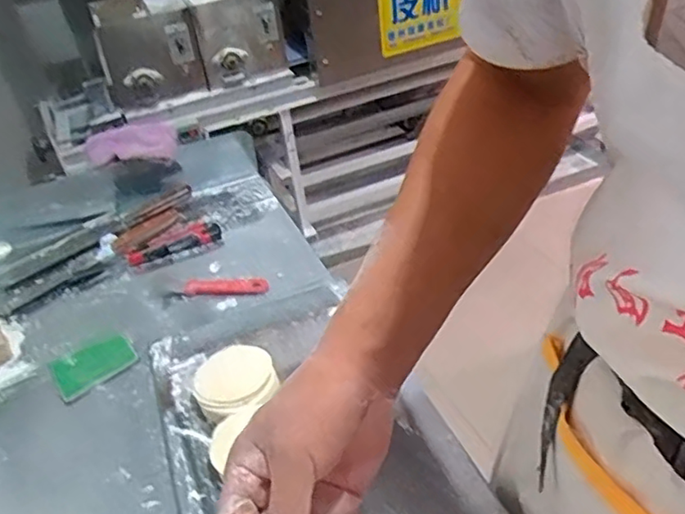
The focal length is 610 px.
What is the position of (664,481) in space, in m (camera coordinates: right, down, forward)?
(0.180, 0.125, 0.342)

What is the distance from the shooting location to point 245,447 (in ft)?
1.21

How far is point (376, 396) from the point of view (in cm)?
38.8

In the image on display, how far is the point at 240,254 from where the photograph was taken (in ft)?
3.16

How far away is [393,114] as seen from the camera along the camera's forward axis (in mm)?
2817

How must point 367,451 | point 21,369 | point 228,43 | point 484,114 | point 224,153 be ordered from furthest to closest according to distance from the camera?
point 228,43, point 224,153, point 21,369, point 484,114, point 367,451

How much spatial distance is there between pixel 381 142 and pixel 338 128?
0.829 ft

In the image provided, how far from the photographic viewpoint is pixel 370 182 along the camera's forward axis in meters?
2.61

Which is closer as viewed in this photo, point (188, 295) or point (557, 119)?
point (557, 119)

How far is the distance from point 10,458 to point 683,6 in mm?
726

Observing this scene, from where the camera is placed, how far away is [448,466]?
0.59m

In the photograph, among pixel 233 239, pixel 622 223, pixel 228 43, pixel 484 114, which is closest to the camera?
pixel 622 223

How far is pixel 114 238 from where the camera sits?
974 mm

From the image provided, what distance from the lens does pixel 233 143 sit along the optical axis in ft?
3.87

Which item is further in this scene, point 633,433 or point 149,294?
point 149,294

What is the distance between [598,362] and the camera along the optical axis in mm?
392

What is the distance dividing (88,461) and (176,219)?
19.03 inches

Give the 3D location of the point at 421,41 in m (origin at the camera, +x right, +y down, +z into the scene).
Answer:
(0.265, -0.728, 2.060)

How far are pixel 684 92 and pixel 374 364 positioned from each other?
249 millimetres

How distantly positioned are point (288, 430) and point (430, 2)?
75.51 inches

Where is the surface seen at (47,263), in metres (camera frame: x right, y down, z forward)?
(-0.458, 0.009, 0.938)

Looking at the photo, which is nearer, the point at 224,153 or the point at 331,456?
the point at 331,456

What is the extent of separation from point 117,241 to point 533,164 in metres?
0.72
